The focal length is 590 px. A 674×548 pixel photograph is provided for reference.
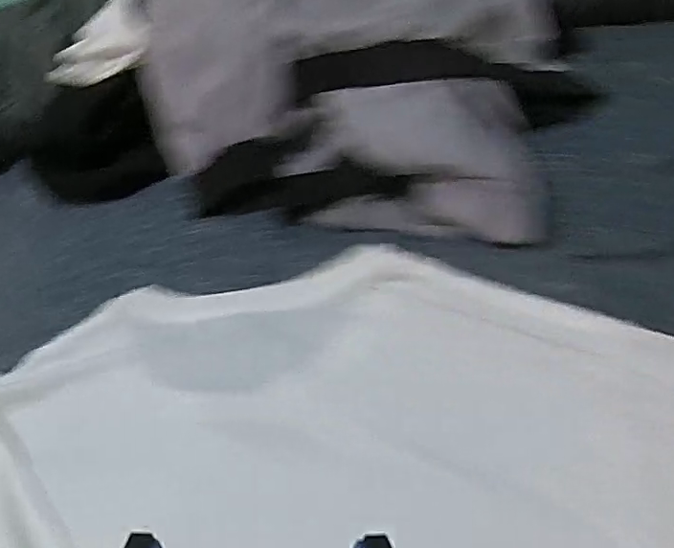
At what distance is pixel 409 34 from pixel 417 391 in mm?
273

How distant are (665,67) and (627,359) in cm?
36.0

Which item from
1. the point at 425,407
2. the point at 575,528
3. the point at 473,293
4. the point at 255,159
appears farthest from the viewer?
the point at 255,159

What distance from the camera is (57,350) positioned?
1.270 ft

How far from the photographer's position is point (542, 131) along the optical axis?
440 millimetres

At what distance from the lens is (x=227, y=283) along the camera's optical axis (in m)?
0.406

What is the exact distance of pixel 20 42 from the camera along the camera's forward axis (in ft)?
2.219

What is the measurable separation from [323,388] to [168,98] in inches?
11.69

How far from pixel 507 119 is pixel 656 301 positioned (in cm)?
18.1

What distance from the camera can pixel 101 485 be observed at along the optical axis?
0.295m

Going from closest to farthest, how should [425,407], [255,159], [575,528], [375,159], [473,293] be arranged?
1. [575,528]
2. [425,407]
3. [473,293]
4. [375,159]
5. [255,159]

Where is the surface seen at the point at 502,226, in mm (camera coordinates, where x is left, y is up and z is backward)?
(-100, 31, -346)

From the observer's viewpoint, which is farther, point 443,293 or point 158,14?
point 158,14

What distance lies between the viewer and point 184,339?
36.6 cm

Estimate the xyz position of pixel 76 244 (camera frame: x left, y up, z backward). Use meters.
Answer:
(0.241, 0.035, -0.514)

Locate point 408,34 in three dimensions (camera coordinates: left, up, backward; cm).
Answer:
(-5.7, 18.2, -41.6)

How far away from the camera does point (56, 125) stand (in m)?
0.561

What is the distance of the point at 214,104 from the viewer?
0.439 metres

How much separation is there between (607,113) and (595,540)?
358 millimetres

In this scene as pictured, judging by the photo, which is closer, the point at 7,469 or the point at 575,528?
the point at 575,528

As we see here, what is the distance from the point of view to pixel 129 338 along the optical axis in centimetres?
38.0

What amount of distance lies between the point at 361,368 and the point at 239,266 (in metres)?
0.145
